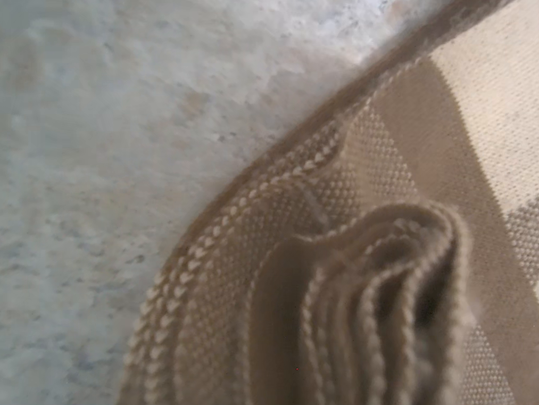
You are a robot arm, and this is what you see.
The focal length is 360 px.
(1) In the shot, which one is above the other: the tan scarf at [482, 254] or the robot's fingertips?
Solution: In the shot, the tan scarf at [482, 254] is above the robot's fingertips.
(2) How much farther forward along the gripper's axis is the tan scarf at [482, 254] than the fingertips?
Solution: 4.1 centimeters more.
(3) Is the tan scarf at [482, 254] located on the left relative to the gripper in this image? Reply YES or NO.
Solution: NO
